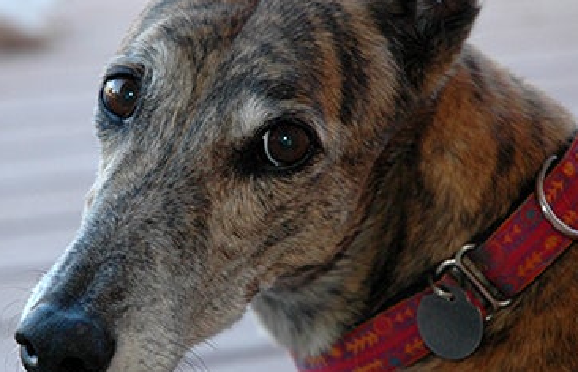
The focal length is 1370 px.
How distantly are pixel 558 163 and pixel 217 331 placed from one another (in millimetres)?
477

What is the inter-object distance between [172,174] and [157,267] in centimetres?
12

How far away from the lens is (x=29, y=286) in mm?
3275

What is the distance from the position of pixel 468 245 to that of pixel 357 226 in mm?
155

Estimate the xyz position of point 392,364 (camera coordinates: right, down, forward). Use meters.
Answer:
(0.13, 0.23, 1.79)

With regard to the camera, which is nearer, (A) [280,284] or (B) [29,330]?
(B) [29,330]

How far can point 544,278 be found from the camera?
1721mm

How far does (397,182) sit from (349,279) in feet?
0.50

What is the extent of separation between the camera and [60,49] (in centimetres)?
520

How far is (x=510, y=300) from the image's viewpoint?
170 cm

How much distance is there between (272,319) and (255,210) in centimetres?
27

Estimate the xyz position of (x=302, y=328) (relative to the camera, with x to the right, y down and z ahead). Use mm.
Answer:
(18, 196, 1892)

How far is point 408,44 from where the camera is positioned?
1.78 meters

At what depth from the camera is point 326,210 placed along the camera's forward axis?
1739 mm

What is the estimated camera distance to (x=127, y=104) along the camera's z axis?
5.86 feet

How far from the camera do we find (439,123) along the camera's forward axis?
5.82 ft

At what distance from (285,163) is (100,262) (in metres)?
0.26

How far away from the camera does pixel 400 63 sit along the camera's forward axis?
1.77m

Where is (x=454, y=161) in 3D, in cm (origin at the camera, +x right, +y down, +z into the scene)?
(21, -3, 175)
